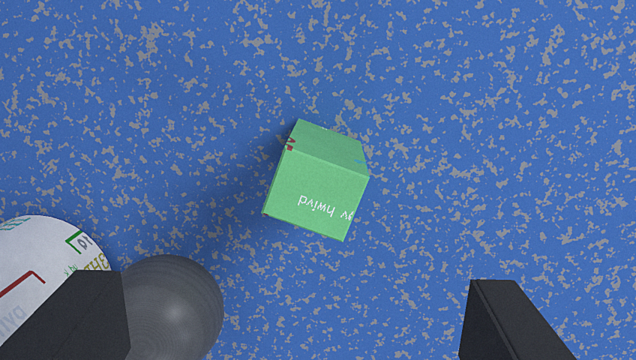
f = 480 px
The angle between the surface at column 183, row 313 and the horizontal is 48 degrees.
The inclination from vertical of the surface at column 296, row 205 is 90 degrees.
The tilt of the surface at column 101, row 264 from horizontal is 90 degrees.
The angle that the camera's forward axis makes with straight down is 16 degrees.
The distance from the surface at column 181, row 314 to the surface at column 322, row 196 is 88 millimetres.
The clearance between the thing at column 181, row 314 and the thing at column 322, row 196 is 57 millimetres.
